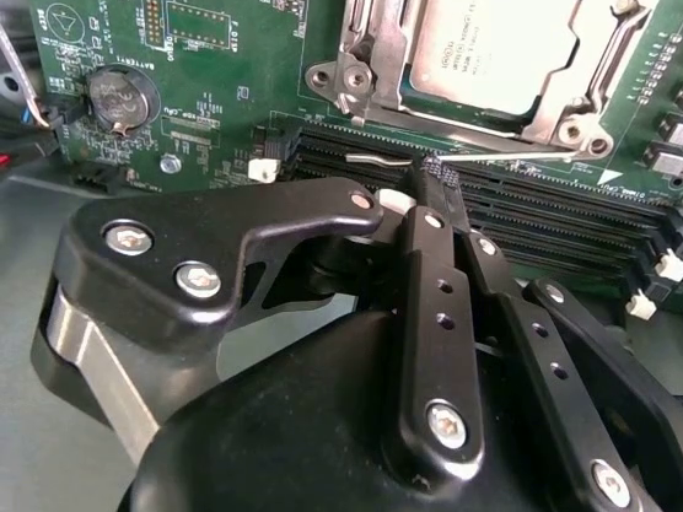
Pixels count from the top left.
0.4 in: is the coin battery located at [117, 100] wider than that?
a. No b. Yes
b. Yes
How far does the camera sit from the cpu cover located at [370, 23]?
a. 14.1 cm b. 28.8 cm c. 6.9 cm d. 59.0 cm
a. 14.1 cm
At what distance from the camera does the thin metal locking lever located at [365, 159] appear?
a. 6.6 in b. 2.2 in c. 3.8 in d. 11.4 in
a. 6.6 in
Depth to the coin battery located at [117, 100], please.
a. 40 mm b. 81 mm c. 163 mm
c. 163 mm
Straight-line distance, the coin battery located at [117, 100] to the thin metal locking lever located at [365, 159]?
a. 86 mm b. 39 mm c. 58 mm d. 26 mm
a. 86 mm
